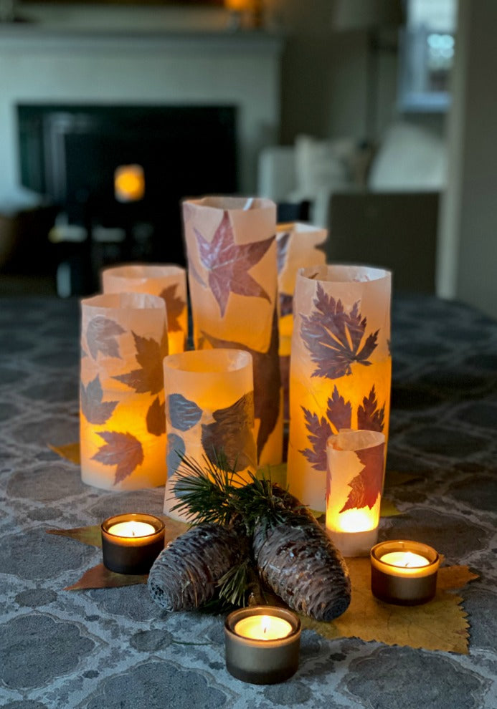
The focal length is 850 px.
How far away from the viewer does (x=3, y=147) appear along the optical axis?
5195 millimetres

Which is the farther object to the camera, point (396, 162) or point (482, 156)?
point (396, 162)

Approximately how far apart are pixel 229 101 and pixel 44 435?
175 inches

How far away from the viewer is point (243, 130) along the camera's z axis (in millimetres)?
5215

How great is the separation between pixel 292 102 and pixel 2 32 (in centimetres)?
177

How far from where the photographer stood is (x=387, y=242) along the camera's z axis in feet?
11.3

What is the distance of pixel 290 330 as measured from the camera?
1071 mm

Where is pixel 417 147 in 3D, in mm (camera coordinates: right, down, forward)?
(800, -981, 4035)

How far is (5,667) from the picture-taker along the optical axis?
0.56 metres

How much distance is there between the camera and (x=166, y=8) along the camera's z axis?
5.14m

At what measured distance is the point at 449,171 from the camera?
301cm

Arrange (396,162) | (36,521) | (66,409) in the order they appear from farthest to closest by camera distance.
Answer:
(396,162), (66,409), (36,521)

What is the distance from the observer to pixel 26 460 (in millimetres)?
950

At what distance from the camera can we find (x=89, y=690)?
1.76ft

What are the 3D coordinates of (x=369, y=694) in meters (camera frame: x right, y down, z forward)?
(0.08, 0.21, 0.53)

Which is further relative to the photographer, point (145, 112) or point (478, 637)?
point (145, 112)

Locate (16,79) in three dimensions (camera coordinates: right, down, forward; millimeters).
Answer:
(-1385, -1643, 5086)

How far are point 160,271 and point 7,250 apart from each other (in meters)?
1.80

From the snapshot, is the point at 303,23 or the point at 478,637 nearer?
the point at 478,637

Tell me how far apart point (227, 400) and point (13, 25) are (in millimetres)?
4798

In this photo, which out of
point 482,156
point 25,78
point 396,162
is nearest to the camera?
point 482,156

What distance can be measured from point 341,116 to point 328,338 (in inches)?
190

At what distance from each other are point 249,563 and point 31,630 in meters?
0.16
